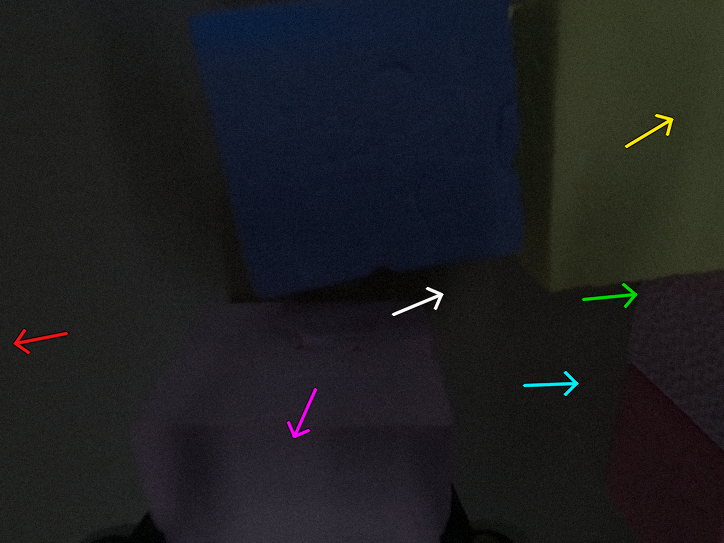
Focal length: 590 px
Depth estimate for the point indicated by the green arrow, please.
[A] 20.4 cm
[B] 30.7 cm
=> [A] 20.4 cm
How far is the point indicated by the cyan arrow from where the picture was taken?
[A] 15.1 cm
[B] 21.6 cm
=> [B] 21.6 cm
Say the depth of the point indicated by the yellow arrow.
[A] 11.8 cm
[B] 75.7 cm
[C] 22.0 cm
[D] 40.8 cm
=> [A] 11.8 cm
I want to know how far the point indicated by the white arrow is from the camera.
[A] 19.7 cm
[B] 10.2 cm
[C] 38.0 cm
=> [A] 19.7 cm
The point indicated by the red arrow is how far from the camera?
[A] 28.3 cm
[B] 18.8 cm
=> [B] 18.8 cm
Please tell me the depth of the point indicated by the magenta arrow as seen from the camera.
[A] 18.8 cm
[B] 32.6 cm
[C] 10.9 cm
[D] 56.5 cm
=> [C] 10.9 cm
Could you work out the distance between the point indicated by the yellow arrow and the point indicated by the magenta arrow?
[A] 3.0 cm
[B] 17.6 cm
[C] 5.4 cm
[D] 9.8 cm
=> [D] 9.8 cm
